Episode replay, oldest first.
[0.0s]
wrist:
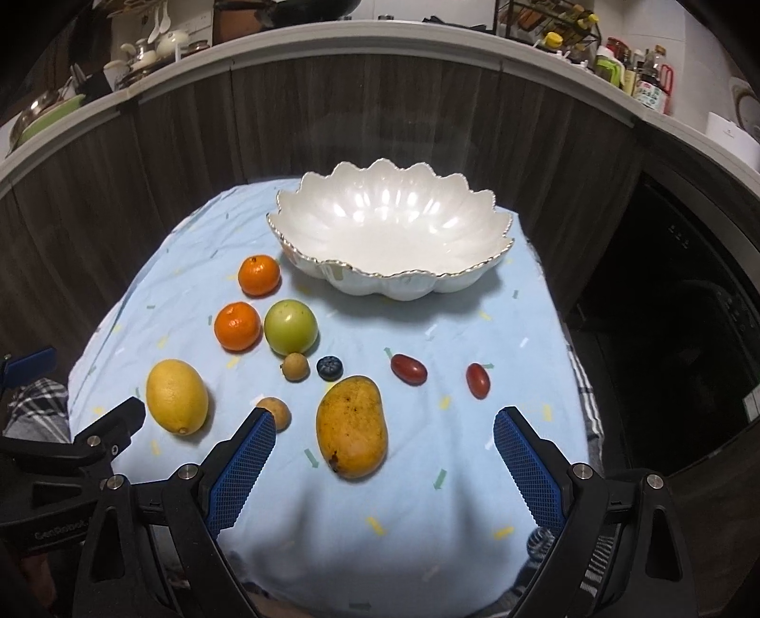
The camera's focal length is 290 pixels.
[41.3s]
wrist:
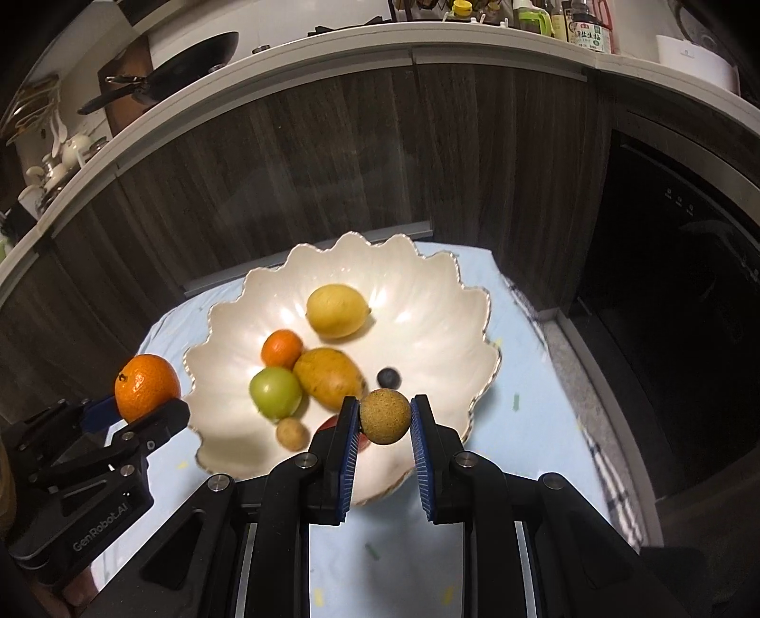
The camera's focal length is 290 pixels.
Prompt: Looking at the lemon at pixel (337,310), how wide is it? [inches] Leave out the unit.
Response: 2.3

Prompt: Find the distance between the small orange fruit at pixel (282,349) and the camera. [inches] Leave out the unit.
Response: 10.4

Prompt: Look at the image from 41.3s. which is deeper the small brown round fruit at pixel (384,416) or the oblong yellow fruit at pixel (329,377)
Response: oblong yellow fruit

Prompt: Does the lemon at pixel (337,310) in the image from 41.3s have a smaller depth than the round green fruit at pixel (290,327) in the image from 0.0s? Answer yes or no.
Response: No

